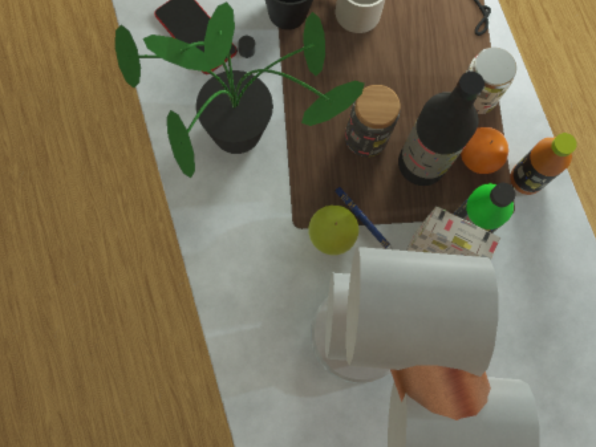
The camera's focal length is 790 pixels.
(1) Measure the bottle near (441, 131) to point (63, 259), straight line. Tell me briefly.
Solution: About 110 cm.
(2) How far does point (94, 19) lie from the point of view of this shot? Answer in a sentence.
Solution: The camera is 197 cm from point (94, 19).
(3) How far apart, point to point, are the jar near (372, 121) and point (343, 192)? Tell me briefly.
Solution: Looks like 14 cm.
